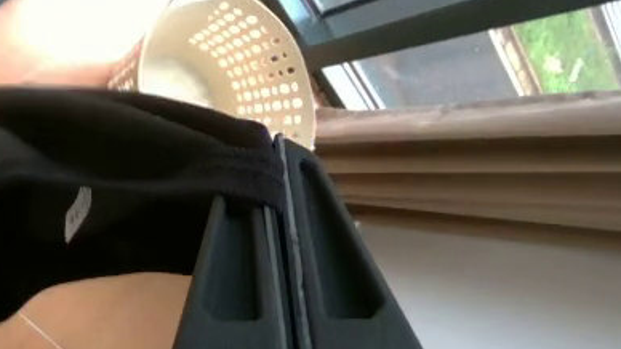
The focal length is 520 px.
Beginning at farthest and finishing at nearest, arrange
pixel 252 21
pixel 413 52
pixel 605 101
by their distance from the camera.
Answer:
pixel 413 52, pixel 252 21, pixel 605 101

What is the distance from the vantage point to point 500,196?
1.022 meters

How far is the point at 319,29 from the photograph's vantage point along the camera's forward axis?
1.346 metres

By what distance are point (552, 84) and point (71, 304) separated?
3.794ft

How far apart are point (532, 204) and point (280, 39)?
1.873ft

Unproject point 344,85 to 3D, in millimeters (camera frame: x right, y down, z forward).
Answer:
(94, -257, 1537)

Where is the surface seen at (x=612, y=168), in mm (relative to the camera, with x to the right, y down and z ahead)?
(443, -8, 840)

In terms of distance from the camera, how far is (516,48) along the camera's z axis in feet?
3.744

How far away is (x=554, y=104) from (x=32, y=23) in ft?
3.382

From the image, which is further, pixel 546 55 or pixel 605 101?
pixel 546 55

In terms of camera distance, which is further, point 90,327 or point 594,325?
point 90,327

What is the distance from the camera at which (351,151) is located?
1.265 metres

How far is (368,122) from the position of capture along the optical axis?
3.936 ft

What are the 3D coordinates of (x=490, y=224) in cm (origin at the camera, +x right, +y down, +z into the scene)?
(38.9, 11.2, 120.7)

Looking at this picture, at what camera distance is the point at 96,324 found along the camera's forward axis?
1.178 metres

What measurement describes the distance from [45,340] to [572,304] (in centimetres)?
108.3

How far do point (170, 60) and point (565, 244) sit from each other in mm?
945

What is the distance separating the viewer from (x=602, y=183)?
0.908m

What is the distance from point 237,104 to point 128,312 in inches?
23.07

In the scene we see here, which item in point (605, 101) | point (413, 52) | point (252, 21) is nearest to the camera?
point (605, 101)

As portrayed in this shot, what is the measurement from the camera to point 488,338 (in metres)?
1.035

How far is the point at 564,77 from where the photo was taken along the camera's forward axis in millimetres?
1132
